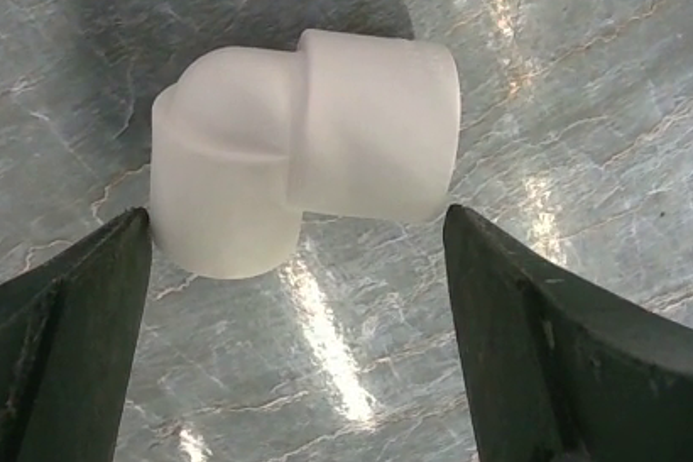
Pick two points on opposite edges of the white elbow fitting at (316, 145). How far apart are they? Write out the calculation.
Actual size ≈ 6.2 cm
Edges: (151, 180), (459, 116)
Size in the image = √((459 - 151)² + (180 - 116)²) = 315 px
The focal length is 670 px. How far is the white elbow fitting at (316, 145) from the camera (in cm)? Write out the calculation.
Depth = focal length · actual size / size in the image = 670 · 6.2 / 315 = 13.2 cm
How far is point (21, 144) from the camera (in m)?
0.155
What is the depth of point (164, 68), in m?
0.148
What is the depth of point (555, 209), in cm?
17.6
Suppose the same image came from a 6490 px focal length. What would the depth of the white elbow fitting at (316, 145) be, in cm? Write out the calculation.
Depth = focal length · actual size / size in the image = 6490 · 6.2 / 315 = 127.7 cm
